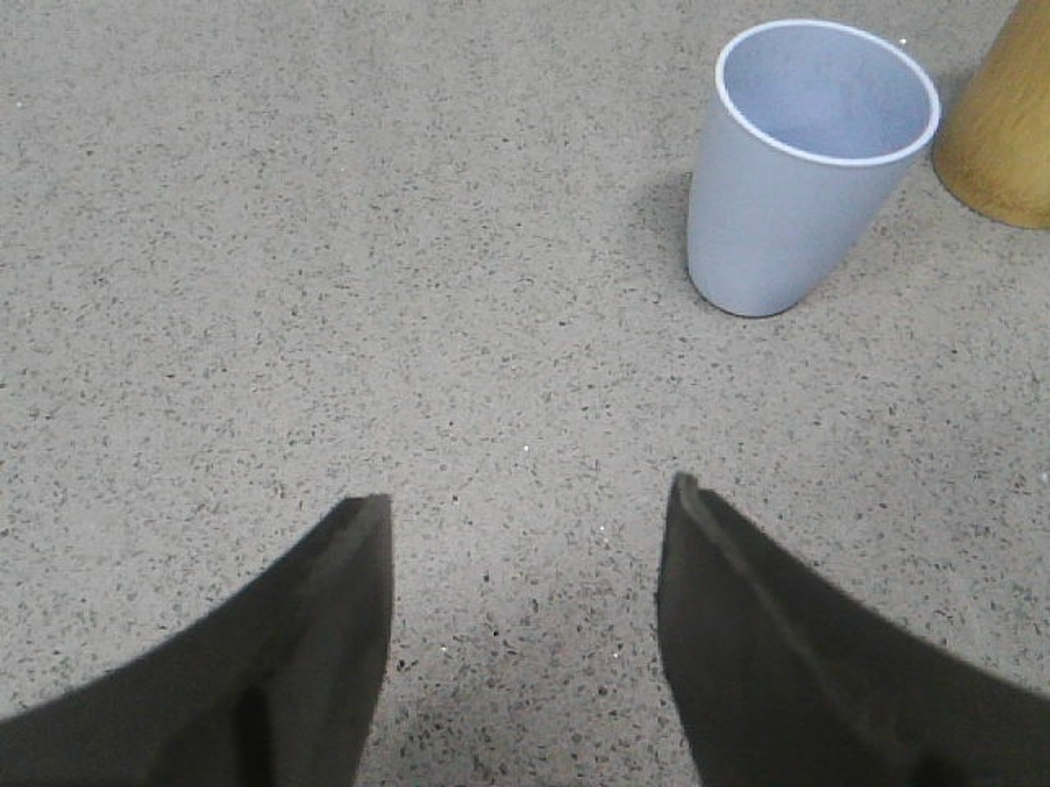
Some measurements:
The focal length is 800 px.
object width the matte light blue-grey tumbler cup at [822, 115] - 7.1 centimeters.
